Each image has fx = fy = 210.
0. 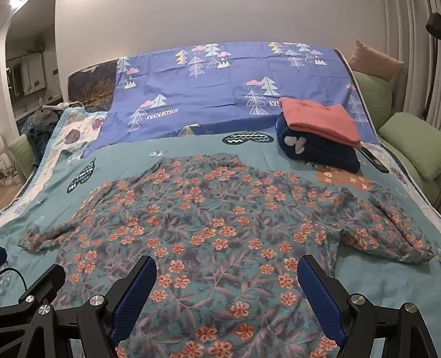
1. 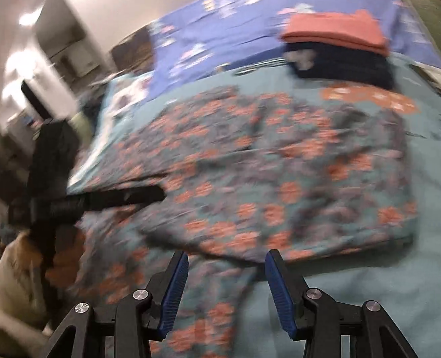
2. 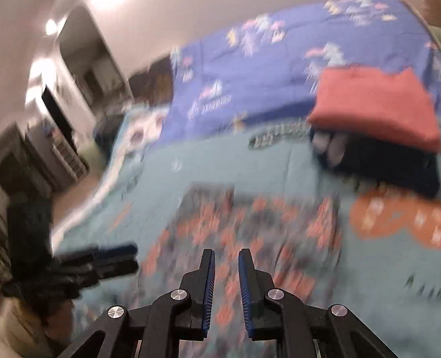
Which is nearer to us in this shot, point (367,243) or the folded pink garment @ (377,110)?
point (367,243)
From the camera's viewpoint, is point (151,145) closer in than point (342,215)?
No
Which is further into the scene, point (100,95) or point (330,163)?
point (100,95)
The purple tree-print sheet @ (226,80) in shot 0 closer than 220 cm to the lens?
Yes
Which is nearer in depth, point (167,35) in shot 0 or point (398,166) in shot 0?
point (398,166) in shot 0
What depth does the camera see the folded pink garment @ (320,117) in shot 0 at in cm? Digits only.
43.7
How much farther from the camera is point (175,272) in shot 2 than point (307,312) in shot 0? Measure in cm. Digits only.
3.7
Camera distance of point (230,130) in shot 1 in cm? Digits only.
26.8
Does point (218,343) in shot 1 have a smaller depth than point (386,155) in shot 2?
Yes
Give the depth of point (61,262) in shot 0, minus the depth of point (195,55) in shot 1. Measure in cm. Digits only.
-68.9
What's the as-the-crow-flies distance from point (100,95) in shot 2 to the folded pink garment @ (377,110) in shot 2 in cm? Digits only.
428.1
